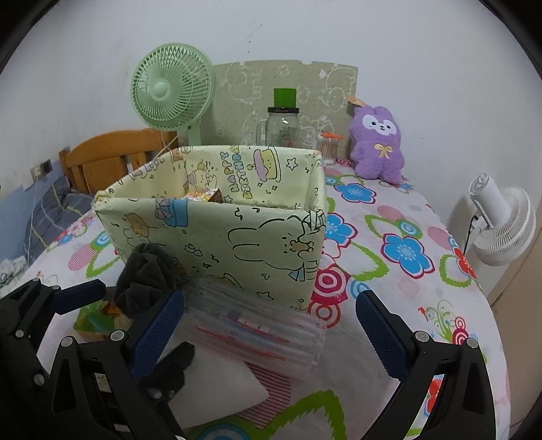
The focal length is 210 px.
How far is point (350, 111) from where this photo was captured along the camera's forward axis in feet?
1.55

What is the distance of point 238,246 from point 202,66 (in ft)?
1.32

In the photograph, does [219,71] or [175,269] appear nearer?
[175,269]

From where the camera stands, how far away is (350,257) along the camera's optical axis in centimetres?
22.3

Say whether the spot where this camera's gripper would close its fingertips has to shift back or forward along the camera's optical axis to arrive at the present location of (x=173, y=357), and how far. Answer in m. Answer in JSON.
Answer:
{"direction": "back", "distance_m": 0.037}

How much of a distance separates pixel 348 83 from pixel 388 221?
40.9cm

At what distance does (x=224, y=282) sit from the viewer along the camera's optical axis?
0.502 feet

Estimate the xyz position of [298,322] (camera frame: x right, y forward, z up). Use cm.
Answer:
(2.0, 13.6, -6.3)

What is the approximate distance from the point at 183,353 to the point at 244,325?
4.5 centimetres

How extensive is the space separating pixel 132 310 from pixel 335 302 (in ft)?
0.54

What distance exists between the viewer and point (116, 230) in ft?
0.48

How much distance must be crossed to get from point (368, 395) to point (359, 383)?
0.51 inches

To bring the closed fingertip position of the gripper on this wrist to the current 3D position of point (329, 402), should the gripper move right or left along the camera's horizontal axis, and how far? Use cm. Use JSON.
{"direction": "right", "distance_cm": 4.0}

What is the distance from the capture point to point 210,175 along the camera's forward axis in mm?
265

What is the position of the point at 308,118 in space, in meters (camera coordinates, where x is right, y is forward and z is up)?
(0.108, 0.514, 0.317)

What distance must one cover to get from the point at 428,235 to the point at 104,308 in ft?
1.36

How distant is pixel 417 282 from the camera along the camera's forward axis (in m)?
0.19

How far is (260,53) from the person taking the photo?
16.54 inches

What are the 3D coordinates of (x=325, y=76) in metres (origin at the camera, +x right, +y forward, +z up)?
(0.149, 0.431, 0.417)

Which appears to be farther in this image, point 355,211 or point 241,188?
point 355,211

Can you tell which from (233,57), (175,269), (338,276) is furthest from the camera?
(233,57)

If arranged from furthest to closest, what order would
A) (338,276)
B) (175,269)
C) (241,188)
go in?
(241,188) > (338,276) > (175,269)

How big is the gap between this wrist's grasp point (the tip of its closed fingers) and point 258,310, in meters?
0.02

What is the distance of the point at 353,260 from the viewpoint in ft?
0.72

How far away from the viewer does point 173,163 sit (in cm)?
24.6

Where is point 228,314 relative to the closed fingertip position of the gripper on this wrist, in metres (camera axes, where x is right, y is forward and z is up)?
(-0.029, 0.003, -0.020)

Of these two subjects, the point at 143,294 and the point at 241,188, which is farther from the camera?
the point at 241,188
